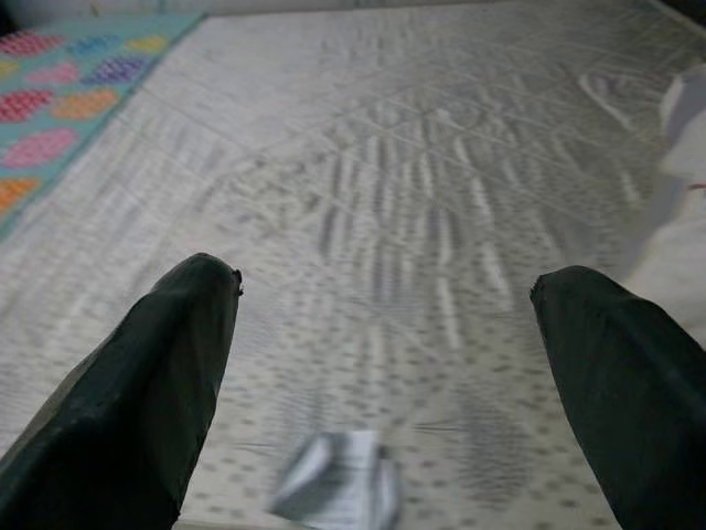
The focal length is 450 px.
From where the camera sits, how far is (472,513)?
1.110 ft

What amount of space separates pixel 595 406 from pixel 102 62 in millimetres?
1319

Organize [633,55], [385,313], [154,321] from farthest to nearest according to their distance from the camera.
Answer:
[633,55]
[385,313]
[154,321]

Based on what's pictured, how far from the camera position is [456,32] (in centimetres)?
110.3

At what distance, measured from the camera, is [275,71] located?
995mm

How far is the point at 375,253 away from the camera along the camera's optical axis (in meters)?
0.550

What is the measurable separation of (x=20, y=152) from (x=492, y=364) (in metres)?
0.885

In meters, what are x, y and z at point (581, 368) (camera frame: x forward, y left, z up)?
(0.084, -0.043, -0.020)

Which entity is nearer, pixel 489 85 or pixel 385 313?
pixel 385 313

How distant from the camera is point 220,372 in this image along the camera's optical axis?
90 millimetres

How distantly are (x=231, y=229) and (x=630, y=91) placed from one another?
76.7cm

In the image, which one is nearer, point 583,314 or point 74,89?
point 583,314

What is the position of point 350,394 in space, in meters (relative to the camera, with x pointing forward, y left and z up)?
(0.416, 0.002, -0.122)

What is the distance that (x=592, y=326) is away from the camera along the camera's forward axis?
0.079 metres

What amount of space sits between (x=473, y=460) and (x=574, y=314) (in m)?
0.323

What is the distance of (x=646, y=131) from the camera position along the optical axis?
728 mm

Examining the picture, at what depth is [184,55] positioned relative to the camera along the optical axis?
1.112 metres

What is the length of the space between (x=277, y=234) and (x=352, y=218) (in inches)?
4.01

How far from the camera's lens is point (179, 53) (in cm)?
112.0

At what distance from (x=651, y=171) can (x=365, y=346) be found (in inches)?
20.05

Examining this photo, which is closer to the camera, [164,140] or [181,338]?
[181,338]

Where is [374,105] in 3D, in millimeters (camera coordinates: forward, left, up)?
(842, -41, 294)

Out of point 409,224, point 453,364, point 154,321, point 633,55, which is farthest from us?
point 633,55
